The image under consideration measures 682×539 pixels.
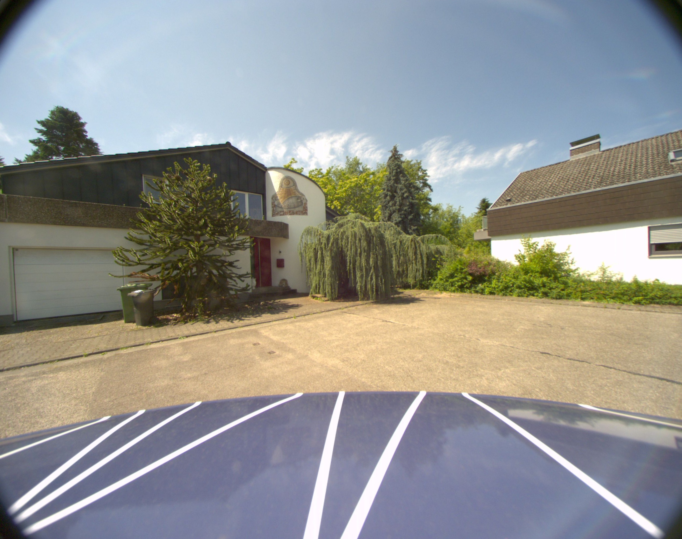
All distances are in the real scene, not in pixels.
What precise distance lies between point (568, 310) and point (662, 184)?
6.75 m

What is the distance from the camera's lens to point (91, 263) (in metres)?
7.67

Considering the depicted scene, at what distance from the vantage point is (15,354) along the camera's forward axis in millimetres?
4902

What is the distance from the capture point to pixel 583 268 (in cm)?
1017

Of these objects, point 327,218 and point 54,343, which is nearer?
point 54,343

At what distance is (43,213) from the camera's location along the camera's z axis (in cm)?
686

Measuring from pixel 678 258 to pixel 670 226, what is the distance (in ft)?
3.70

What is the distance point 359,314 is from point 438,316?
2219mm

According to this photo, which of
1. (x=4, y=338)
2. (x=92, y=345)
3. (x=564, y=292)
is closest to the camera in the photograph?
(x=92, y=345)

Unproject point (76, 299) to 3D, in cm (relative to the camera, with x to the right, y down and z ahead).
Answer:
(-827, 84, 744)

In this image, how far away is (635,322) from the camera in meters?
5.30

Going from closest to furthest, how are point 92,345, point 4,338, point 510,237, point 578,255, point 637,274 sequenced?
point 92,345 → point 4,338 → point 637,274 → point 578,255 → point 510,237

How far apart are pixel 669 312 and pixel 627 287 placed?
1.77 metres

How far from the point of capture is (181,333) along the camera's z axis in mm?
6177

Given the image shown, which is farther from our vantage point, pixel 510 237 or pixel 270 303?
pixel 510 237

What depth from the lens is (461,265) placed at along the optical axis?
1100cm

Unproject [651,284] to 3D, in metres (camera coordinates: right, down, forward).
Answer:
(9.69, 0.40, 7.50)

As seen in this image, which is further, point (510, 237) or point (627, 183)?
point (510, 237)

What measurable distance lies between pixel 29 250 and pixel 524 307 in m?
14.5

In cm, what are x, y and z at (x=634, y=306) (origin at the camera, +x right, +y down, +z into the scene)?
(825, 96, 677)

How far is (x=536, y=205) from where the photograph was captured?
36.7ft

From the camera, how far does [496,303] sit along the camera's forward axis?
799 centimetres

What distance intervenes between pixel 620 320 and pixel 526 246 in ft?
18.1
